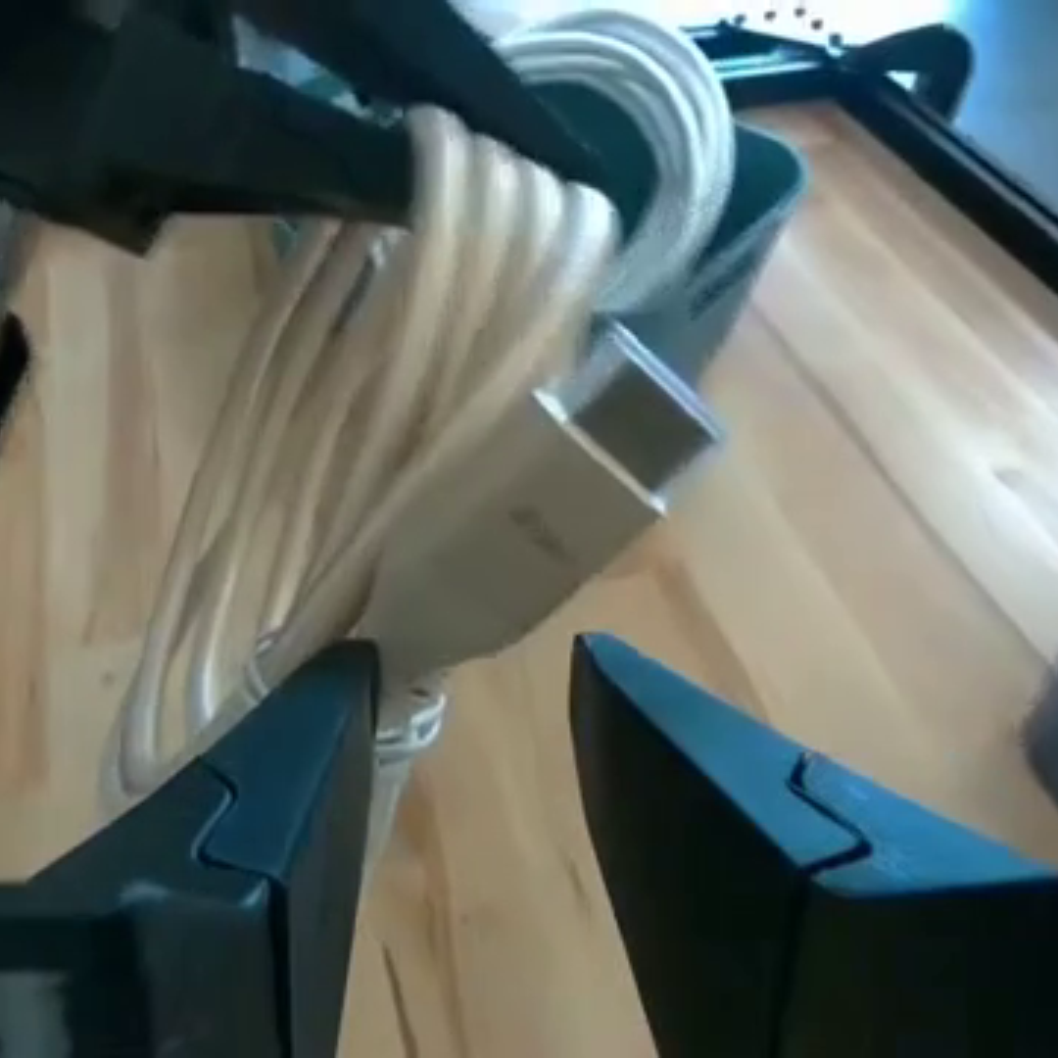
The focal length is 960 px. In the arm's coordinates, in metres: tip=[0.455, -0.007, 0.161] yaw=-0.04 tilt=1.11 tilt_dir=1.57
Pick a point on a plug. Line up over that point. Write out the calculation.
Plug: at (630, 427)
Spot straight below the gripper: (492, 690)
Offset right in the image ≈ 0.014 m
Offset up in the image ≈ 0.008 m
Image right, in the arm's axes = (cos(yaw), sin(yaw)) = (cos(-0.04), sin(-0.04)) = (0.999, -0.040)
Image up, in the arm's axes = (-sin(yaw), cos(yaw)) = (0.040, 0.999)
Move = offset right × image right + offset up × image up = 0.014 × (0.999, -0.040) + 0.008 × (0.040, 0.999) = (0.014, 0.007) m
Goal = tip + move = (0.455, -0.007) + (0.014, 0.007) = (0.469, 0.000) m
Distance to move = √(0.014² + 0.007²) = 0.016 m
Lined up already (within 0.02 m)? 0.016 < 0.02, so yes
